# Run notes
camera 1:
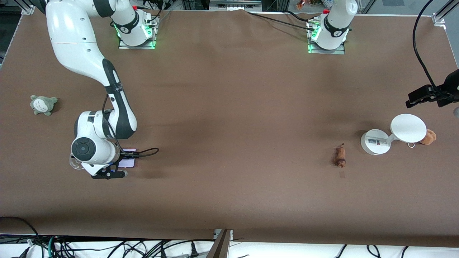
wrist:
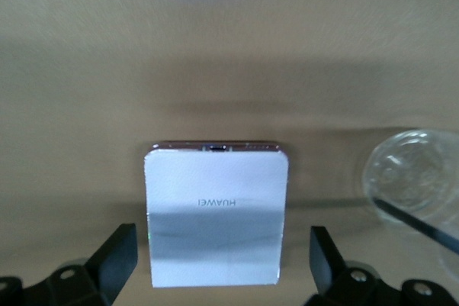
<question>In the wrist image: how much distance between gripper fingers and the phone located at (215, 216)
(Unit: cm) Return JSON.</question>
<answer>{"value_cm": 1.2}</answer>
